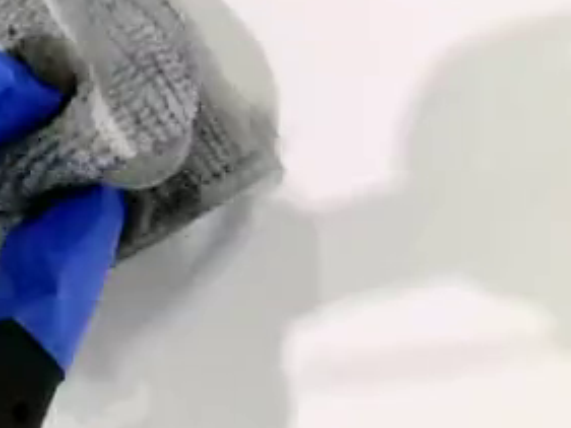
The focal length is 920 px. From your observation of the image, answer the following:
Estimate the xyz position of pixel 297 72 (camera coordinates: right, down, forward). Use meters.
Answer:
(0.002, -0.025, 0.161)

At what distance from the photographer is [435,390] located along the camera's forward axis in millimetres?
172

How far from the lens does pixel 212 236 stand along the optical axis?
0.574 feet

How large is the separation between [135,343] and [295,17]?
0.074 m

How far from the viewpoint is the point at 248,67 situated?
0.163 m

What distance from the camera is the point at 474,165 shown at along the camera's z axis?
0.522ft

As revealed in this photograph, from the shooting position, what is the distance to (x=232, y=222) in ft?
0.567

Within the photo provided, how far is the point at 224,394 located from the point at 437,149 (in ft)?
0.210

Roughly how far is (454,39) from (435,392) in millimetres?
63

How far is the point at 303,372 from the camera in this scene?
7.01 inches

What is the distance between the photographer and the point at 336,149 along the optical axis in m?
0.164

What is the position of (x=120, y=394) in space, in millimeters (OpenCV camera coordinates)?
(-34, 37, 190)

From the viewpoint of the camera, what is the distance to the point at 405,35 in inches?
6.18

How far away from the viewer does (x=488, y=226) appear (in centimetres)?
16.2

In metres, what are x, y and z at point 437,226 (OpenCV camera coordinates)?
(0.026, 0.002, 0.164)

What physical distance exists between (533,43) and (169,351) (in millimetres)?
90
